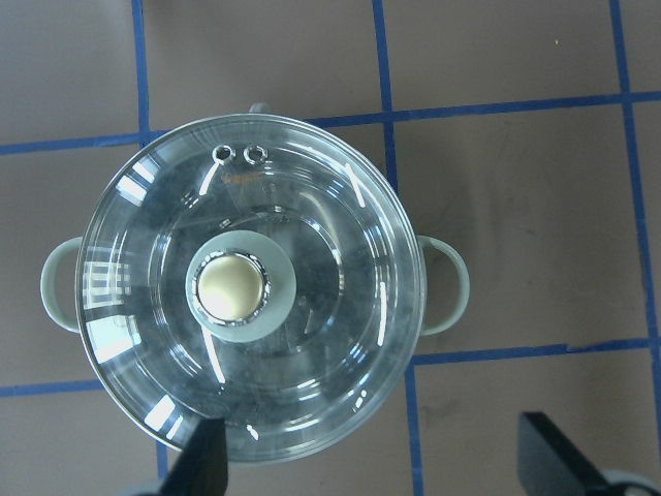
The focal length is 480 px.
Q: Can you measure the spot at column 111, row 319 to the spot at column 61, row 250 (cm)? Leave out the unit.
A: 6
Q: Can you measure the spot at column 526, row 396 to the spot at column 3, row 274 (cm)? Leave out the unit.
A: 53
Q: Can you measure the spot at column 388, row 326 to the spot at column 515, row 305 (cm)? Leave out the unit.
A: 18
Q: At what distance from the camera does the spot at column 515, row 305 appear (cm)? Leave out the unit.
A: 46
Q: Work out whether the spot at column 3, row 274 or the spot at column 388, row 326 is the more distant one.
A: spot at column 3, row 274
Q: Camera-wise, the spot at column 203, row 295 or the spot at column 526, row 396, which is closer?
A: spot at column 203, row 295
